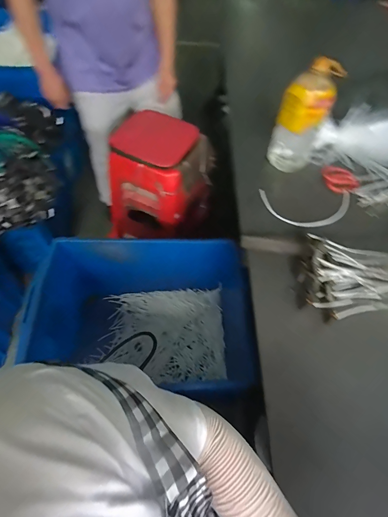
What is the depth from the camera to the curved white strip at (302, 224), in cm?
83.8
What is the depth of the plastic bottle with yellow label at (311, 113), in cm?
84.2
